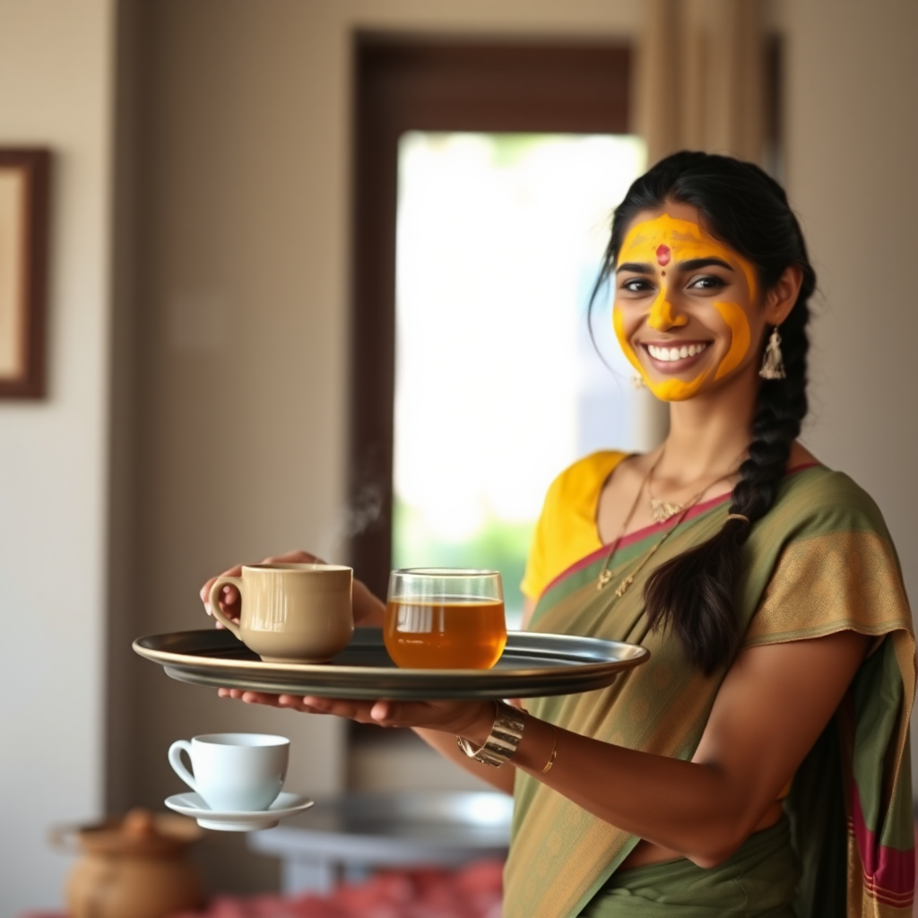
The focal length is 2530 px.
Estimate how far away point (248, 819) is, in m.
2.019
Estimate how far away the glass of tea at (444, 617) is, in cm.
198.9
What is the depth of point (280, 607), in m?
1.996
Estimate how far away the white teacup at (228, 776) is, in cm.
205.7
